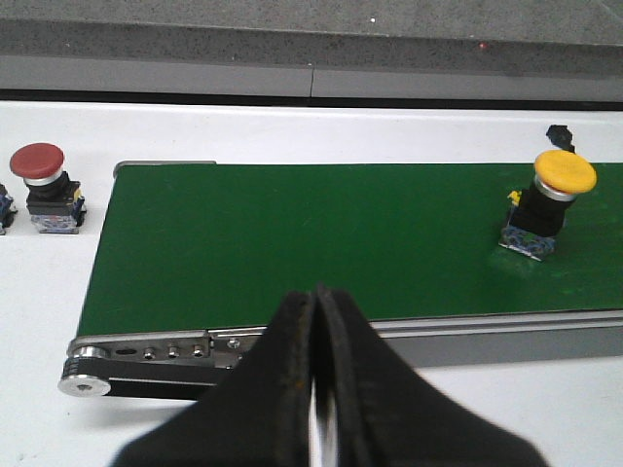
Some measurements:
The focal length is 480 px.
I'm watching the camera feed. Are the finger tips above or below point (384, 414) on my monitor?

Above.

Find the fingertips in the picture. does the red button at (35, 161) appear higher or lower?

Higher.

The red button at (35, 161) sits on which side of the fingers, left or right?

Left.

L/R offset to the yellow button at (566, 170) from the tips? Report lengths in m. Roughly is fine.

Right 0.17 m.

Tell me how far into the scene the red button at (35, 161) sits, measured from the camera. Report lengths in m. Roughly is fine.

0.37 m.

